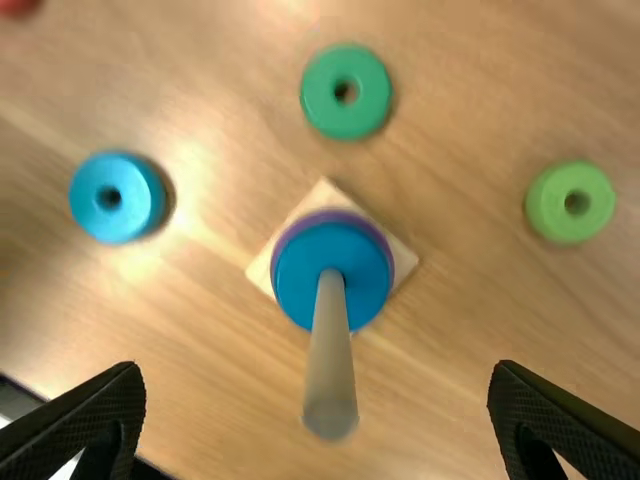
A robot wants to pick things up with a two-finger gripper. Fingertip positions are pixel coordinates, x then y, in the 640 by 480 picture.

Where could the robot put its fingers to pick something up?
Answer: [[114, 137], [132, 254]]

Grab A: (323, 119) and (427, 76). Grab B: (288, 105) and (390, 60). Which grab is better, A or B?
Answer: B

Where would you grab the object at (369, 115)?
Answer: [[286, 83], [402, 112]]

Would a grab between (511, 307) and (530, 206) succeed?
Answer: No

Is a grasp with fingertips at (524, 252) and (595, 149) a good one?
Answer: Yes

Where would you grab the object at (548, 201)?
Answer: [[551, 254], [570, 148]]

